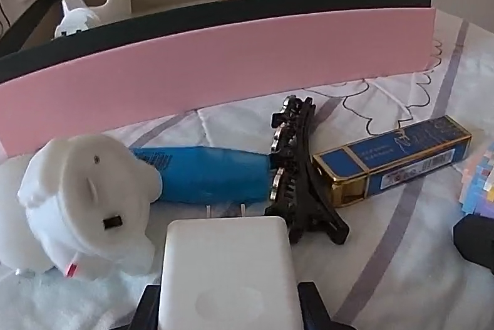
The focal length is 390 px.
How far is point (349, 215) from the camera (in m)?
0.145
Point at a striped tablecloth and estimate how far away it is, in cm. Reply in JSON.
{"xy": [392, 285], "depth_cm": 11.9}
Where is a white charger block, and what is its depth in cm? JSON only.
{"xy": [231, 300], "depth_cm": 10.0}
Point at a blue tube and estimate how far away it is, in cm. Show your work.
Position in the image: (203, 175)
Edge pixels: (201, 145), (201, 206)
Size in the image = 206 - 145 = 61 px
Real size ~ 2.6 cm
Depth = focal length * real size / size in the image = 390 * 2.6 / 61 = 16.6 cm
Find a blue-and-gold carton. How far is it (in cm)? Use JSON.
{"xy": [392, 160], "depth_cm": 14.8}
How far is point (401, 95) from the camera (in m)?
0.205
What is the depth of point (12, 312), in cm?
12.3
